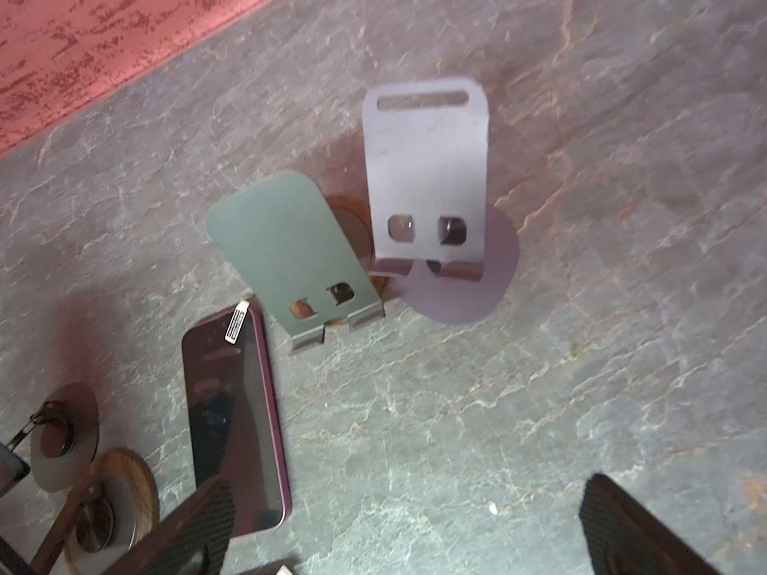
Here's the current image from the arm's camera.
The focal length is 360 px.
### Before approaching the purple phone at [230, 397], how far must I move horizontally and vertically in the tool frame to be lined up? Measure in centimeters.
left: 12.3, down: 9.7

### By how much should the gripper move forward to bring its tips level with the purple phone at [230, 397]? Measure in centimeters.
14.6

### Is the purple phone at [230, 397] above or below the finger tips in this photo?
above

